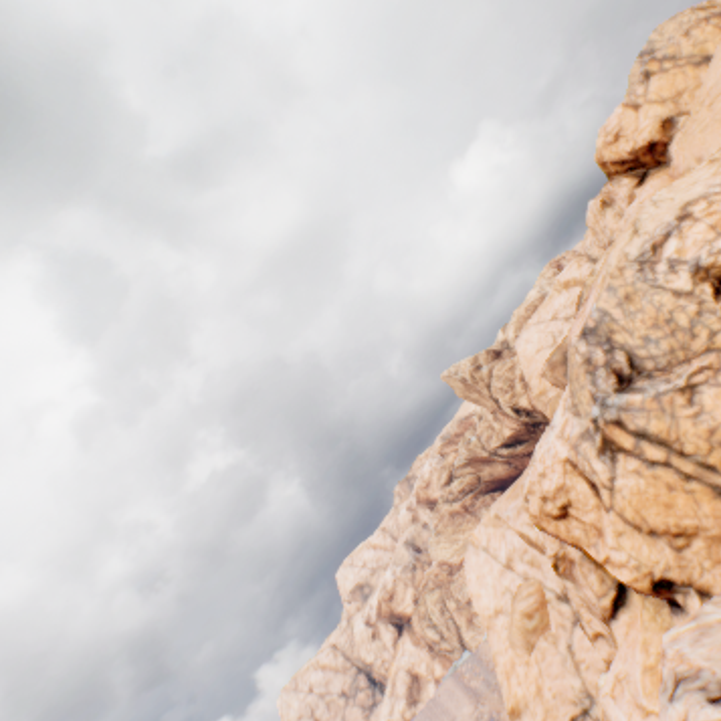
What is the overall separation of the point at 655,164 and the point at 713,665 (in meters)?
42.3

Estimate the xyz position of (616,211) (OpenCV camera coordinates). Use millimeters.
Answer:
(20565, -12174, 50970)

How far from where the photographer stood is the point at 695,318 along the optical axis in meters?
27.8

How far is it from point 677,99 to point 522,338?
25.1 metres

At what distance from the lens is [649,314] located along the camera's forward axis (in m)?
29.7

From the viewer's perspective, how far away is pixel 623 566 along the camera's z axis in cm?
3329

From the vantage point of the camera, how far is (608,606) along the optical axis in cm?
3775

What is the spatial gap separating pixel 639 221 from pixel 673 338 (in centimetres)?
677

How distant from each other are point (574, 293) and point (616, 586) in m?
29.1

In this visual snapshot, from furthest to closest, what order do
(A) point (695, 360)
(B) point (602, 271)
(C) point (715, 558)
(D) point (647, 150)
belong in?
(D) point (647, 150) → (B) point (602, 271) → (C) point (715, 558) → (A) point (695, 360)

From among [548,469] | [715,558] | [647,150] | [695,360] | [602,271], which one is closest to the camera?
[695,360]

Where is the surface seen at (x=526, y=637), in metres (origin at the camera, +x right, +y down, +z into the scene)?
(13.69, 22.24, 55.50)

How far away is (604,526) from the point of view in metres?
33.8

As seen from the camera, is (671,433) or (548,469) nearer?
(671,433)

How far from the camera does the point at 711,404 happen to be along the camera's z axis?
27578 millimetres

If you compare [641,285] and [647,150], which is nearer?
[641,285]

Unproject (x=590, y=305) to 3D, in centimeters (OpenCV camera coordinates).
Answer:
(1194, -300, 3337)

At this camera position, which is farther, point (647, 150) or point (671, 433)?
point (647, 150)

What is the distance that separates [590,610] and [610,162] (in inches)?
1305

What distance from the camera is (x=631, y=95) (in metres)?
49.9

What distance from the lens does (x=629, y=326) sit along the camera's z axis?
101 feet

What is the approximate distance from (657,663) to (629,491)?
9.75 meters

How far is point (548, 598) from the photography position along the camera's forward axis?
5427 centimetres
